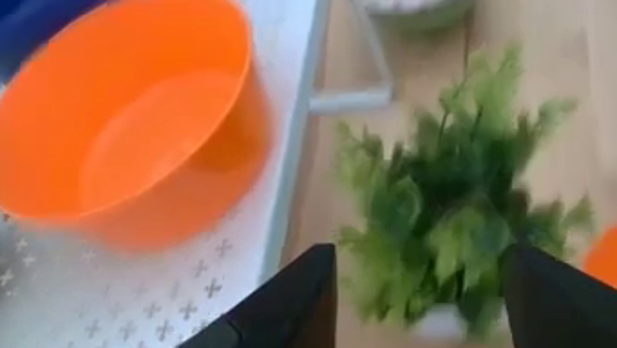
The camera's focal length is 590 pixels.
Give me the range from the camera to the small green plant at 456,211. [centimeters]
I'd estimate 22.2 cm.
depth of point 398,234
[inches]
Point 398,234 sits about 9.4 in away.
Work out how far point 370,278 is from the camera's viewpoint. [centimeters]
The depth is 25.3 cm.
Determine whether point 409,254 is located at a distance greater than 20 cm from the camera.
yes
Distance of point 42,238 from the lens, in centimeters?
Its depth is about 27.8 cm.
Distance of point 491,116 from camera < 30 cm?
yes
